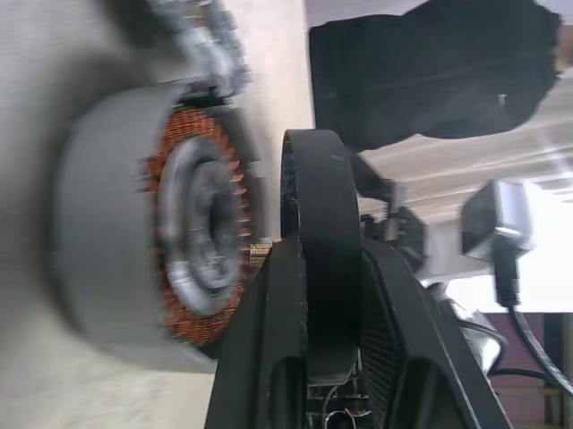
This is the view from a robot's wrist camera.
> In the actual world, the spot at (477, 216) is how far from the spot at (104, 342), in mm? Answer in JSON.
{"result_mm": 214}
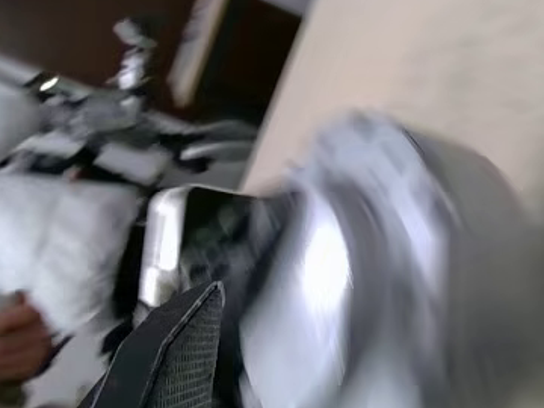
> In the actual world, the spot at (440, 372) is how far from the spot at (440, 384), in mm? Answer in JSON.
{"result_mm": 2}
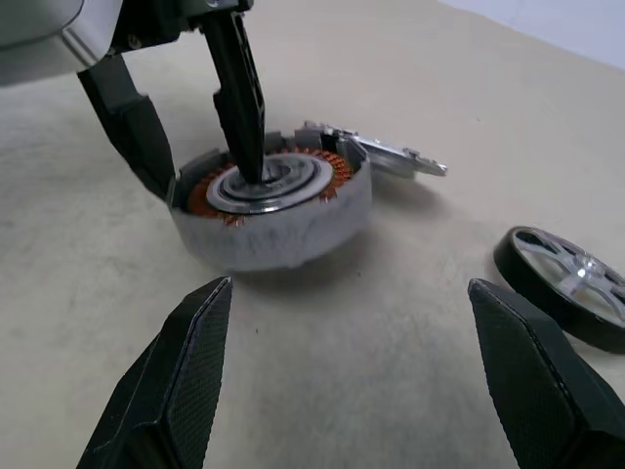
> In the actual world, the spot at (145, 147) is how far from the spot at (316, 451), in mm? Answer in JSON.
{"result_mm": 138}
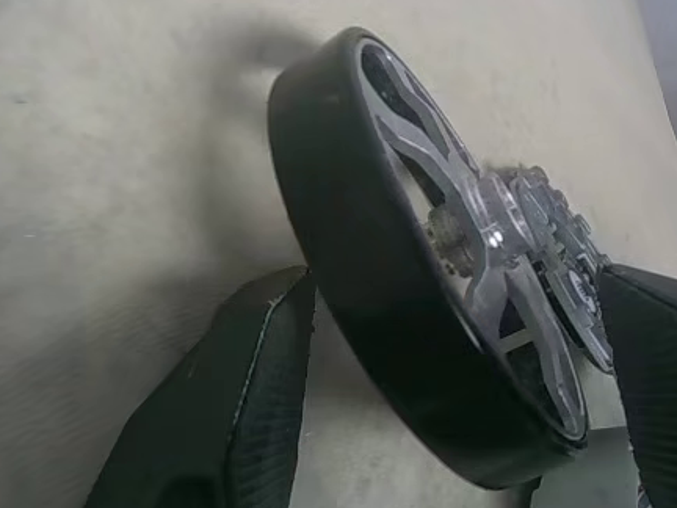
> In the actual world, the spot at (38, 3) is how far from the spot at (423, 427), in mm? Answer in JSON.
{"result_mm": 76}
